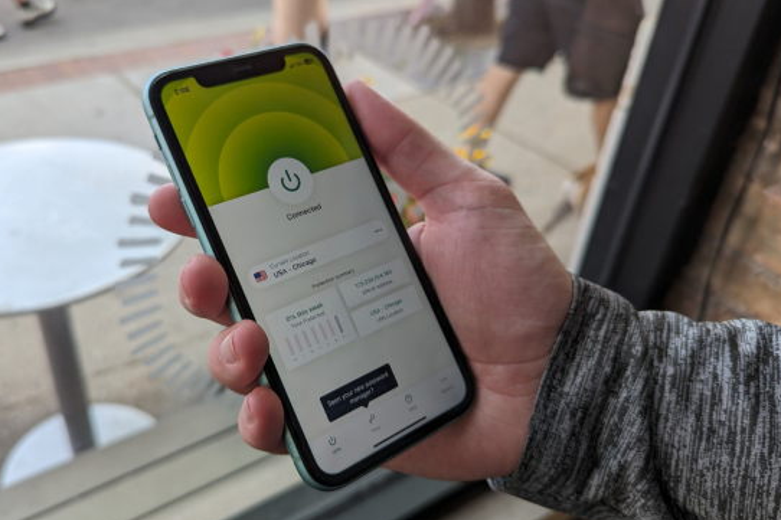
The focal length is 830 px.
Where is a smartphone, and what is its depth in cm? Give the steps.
Location: (311, 257)
Edge pixels: (221, 62), (402, 451)
Apparent size = √((402 − 221)² + (451 − 62)²) = 429 px
True size ≈ 14.6 cm
Depth = focal length × true size ÷ apparent size = 830 × 14.6 ÷ 429 = 28.2 cm
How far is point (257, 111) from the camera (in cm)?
28.0
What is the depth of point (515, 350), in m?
0.297
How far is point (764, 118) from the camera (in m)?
0.367
